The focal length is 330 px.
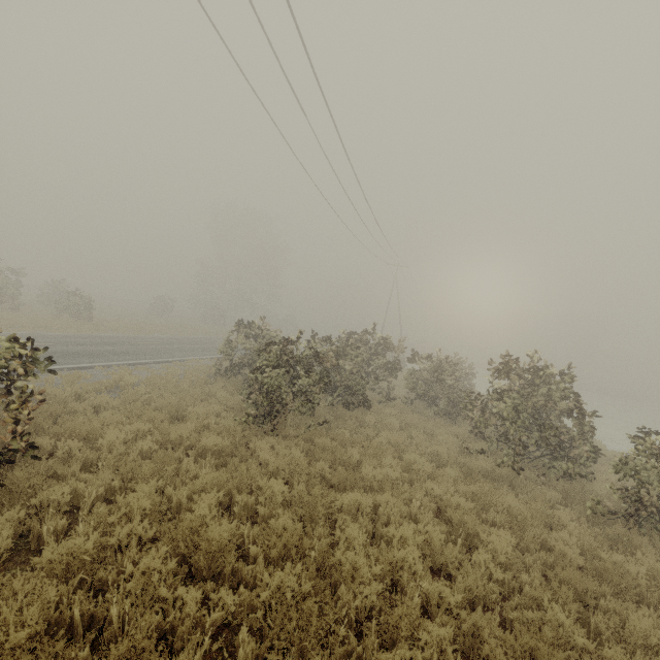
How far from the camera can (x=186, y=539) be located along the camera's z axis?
4723mm

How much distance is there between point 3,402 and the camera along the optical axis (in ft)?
17.9

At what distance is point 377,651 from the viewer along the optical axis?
12.5 ft

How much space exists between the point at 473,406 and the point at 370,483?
5023 mm

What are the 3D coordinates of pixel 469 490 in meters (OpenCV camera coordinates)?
(3.27, 3.75, 7.72)

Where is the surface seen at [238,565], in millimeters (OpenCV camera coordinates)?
(-1256, 3244, 4543)

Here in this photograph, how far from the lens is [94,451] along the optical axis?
6.75 meters

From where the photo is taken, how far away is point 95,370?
1293 cm

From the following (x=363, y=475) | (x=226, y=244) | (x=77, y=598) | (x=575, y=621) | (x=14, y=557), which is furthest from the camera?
(x=226, y=244)

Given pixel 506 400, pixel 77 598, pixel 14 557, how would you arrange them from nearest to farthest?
pixel 77 598 → pixel 14 557 → pixel 506 400

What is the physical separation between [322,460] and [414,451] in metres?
3.54

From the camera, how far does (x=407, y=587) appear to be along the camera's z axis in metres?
4.76

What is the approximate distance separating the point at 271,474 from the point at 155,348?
48.5 feet

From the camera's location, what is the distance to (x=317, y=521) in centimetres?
580

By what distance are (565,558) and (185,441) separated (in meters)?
8.16

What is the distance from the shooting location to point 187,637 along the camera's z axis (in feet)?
11.6

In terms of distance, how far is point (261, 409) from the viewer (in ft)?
35.4

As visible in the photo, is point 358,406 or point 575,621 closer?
point 575,621

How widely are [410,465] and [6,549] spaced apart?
25.9 feet

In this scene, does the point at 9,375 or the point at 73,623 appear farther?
the point at 9,375

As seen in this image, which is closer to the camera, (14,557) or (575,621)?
(14,557)

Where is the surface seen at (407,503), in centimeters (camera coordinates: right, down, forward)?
(171, 382, 726)

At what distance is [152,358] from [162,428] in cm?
959
